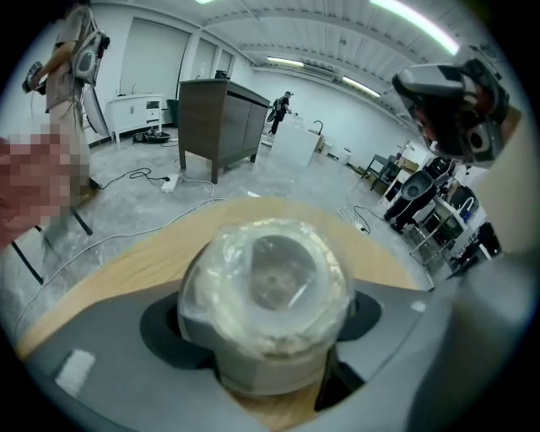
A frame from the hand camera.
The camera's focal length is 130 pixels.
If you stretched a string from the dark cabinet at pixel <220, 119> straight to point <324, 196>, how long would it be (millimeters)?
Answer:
1313 millimeters
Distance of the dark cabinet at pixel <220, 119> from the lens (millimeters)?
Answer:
690 millimeters
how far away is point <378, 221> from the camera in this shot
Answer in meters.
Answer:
1.433 meters
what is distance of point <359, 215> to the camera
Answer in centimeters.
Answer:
136.6 centimeters
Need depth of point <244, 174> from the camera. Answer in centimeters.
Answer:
129.5 centimeters
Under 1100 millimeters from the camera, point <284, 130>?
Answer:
Nope
